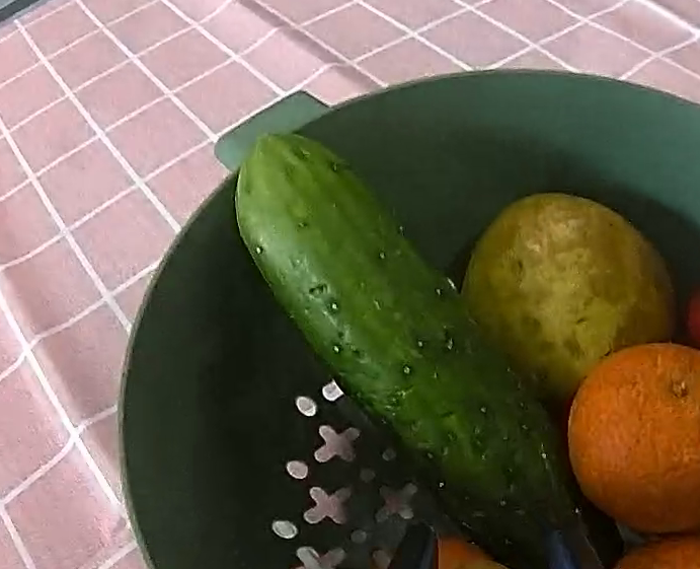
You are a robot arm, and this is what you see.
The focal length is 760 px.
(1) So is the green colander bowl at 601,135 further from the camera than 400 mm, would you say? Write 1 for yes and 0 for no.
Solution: 0
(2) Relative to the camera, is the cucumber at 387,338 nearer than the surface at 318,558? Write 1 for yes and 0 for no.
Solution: 1
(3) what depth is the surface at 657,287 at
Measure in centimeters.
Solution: 19.1 cm
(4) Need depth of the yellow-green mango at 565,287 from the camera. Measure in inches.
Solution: 7.4 in
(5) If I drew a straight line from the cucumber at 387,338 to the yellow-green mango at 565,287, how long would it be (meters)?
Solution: 0.051 m
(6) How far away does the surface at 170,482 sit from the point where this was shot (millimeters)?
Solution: 158 mm
